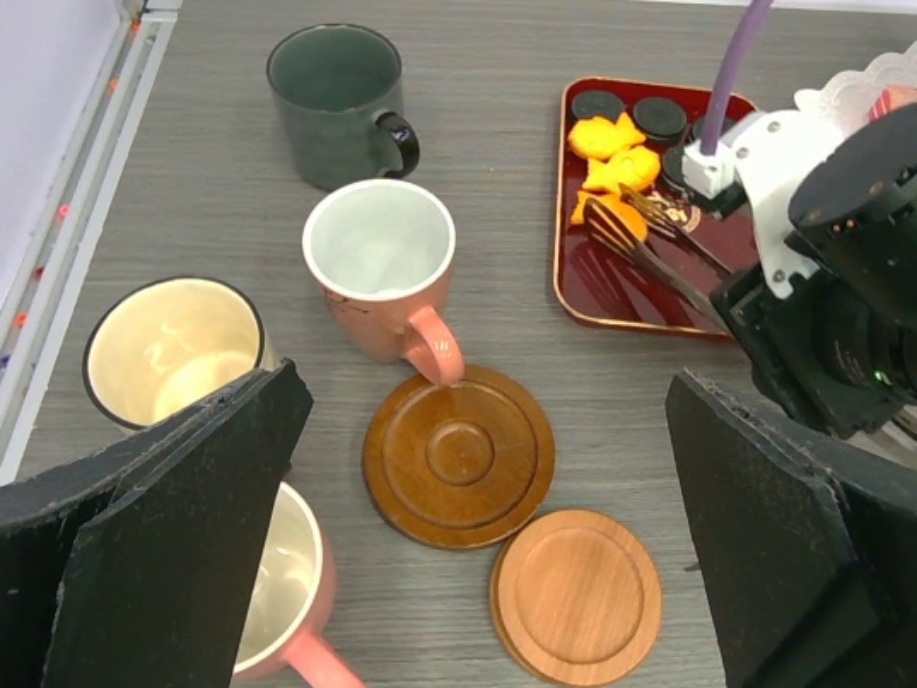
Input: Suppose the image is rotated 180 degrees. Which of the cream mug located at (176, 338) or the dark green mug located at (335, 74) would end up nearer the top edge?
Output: the cream mug
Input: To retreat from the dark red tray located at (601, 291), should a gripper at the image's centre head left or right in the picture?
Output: left
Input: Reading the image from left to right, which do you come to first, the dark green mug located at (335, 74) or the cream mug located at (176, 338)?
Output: the cream mug
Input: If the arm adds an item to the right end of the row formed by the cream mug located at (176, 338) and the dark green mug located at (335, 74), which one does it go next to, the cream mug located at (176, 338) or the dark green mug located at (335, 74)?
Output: the dark green mug
